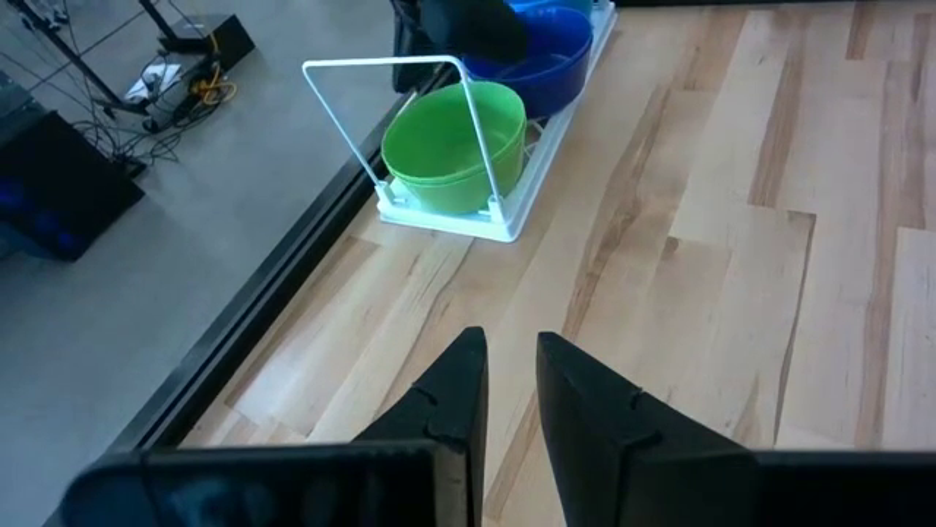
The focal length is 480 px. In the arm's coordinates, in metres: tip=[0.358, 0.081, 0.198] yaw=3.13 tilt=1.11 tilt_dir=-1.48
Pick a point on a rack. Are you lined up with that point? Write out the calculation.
Rack: pixel (451, 223)
Where the gripper would land if lowered vertically: below the picture
Gap right in the picture: about -0.065 m
Gap up in the picture: about 0.237 m
Picture right, in the arm's axes = (cos(yaw), sin(yaw)) = (cos(3.13), sin(3.13)) = (-1.000, 0.012)
Picture up, in the arm's axes = (-sin(yaw), cos(yaw)) = (-0.012, -1.000)
Move = gap right * picture right + gap up * picture up = -0.065 * (-1.000, 0.012) + 0.237 * (-0.012, -1.000) = (0.062, -0.238) m
New position = tip + move = (0.358, 0.081) + (0.062, -0.238) = (0.420, -0.157) m
Length of the move = sqrt(0.062^2 + (-0.238)^2) = 0.246 m
Lined up (within 0.02 m)? 0.246 >= 0.02, so no
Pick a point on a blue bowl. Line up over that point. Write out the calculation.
Blue bowl: pixel (549, 43)
Where the gripper would land if lowered vertically: below the picture
Gap right in the picture: about 0.045 m
Gap up in the picture: about 0.424 m
Picture right, in the arm's axes = (cos(yaw), sin(yaw)) = (cos(3.13), sin(3.13)) = (-1.000, 0.012)
Picture up, in the arm's axes = (-sin(yaw), cos(yaw)) = (-0.012, -1.000)
Move = gap right * picture right + gap up * picture up = 0.045 * (-1.000, 0.012) + 0.424 * (-0.012, -1.000) = (-0.050, -0.423) m
New position = tip + move = (0.358, 0.081) + (-0.050, -0.423) = (0.308, -0.342) m
Length of the move = sqrt((-0.050)^2 + (-0.423)^2) = 0.426 m
Already lined up (within 0.02 m)? 0.426 >= 0.02, so no
